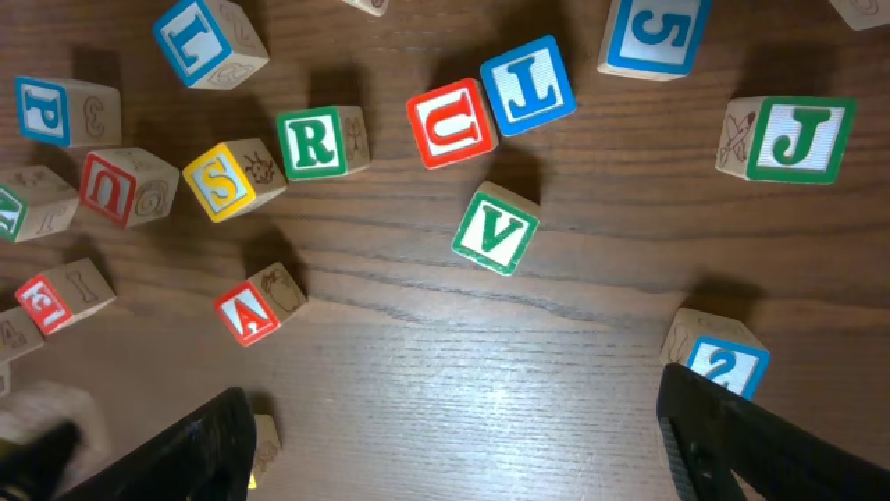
the blue block at <196, 48> distance along gripper axis = 14.3 centimeters
the blue-faced cube at <654, 34> lateral side relative to the gripper = Right
remaining stroke from the fingertips to the blue-faced cube at <654, 34> = 10.7 centimeters
